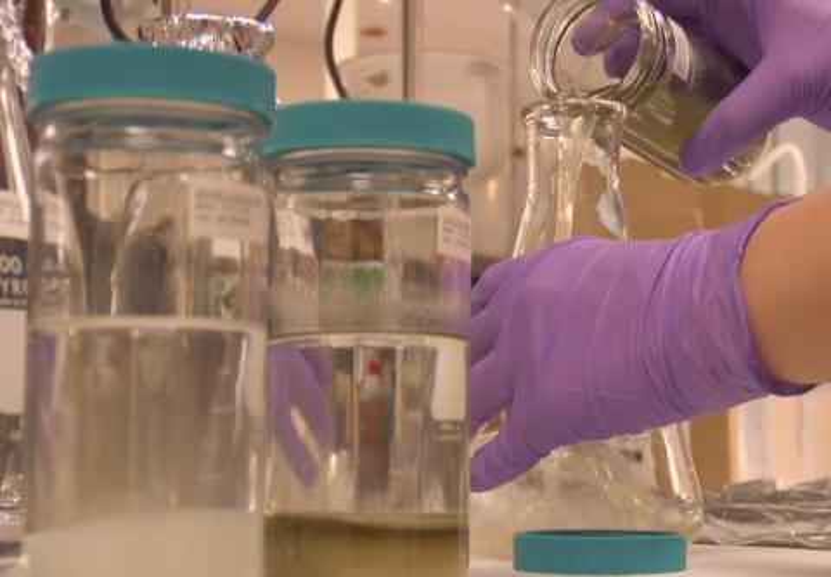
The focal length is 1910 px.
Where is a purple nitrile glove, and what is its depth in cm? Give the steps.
Pixel: (608, 343)
Opposite edges: (470, 395), (740, 295)
Size in the image = √((740 − 470)² + (395 − 295)²) = 288 px
True size ≈ 11.9 cm
Depth = focal length × true size / size in the image = 1910 × 11.9 / 288 = 78.9 cm
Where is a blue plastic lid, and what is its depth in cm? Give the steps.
Pixel: (151, 77)
Opposite edges: (32, 73), (276, 80)
Size in the image = √((276 − 32)² + (80 − 73)²) = 244 px
True size ≈ 6.8 cm
Depth = focal length × true size / size in the image = 1910 × 6.8 / 244 = 53.2 cm
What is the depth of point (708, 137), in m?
0.924
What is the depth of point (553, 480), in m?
0.817
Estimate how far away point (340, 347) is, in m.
0.581
